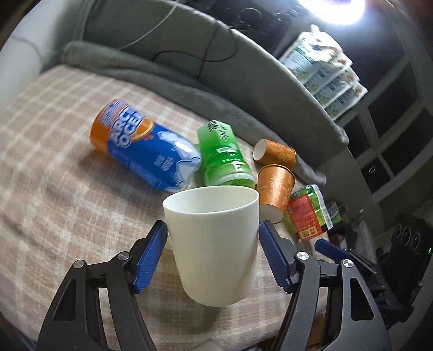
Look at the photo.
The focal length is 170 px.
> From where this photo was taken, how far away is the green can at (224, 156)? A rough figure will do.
Maybe 0.21 metres.
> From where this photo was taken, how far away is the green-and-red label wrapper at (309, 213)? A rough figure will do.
Maybe 0.26 metres.
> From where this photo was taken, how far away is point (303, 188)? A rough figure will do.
Maybe 0.28 metres.
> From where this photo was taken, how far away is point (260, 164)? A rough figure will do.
Maybe 0.36 metres.
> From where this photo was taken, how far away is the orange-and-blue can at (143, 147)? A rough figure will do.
Maybe 0.15 metres.
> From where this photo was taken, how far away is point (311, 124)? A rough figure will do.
Maybe 0.38 metres.
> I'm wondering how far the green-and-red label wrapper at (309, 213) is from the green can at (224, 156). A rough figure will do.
They're about 0.19 metres apart.
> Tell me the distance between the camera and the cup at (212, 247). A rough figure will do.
Roughly 0.10 metres from the viewpoint.
